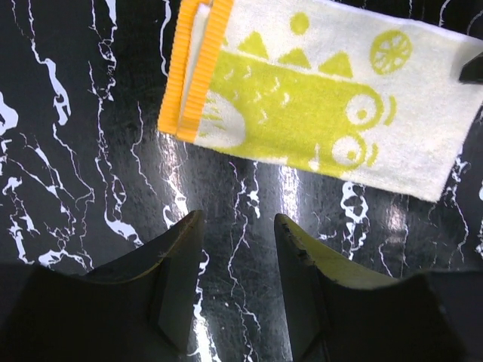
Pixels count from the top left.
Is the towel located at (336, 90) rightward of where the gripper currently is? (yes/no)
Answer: yes
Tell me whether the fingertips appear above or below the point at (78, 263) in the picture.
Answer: above
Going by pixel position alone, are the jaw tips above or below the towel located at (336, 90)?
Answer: below
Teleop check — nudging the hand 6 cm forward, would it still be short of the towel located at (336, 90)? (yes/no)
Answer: yes
